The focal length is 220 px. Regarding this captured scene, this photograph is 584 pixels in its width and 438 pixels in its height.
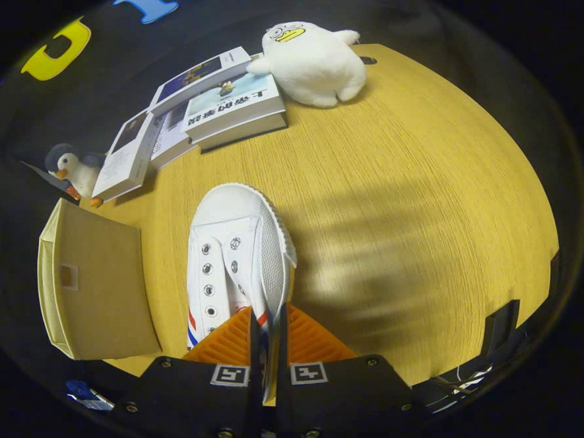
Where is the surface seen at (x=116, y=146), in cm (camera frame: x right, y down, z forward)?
(-43.5, -21.7, 38.4)

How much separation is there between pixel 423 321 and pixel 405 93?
1.295ft

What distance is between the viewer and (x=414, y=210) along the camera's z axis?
0.750 ft

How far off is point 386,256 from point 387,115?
239mm

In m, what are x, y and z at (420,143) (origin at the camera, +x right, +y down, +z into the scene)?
(0.182, -0.120, 0.248)

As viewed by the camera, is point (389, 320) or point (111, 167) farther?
point (111, 167)

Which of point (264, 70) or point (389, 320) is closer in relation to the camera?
point (389, 320)

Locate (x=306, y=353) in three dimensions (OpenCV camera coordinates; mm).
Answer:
(9, 71, 82)

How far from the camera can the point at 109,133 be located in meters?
0.551

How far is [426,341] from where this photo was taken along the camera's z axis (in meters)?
0.177

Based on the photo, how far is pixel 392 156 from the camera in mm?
254

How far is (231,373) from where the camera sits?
0.059 m

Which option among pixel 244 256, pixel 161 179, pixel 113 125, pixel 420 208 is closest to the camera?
pixel 244 256

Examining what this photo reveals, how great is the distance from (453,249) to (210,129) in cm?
38.6

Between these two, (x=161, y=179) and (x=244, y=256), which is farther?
(x=161, y=179)

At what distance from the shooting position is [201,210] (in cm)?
16.8

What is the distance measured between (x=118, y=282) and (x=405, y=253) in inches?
15.77

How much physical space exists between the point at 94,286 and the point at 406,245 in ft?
1.346

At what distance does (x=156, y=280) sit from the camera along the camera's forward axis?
301 millimetres

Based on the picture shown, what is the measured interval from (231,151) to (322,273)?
258 mm

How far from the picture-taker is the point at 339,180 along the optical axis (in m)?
0.265

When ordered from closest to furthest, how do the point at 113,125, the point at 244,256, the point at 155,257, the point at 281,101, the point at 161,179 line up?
the point at 244,256
the point at 281,101
the point at 155,257
the point at 161,179
the point at 113,125

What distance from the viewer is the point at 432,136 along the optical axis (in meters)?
0.245
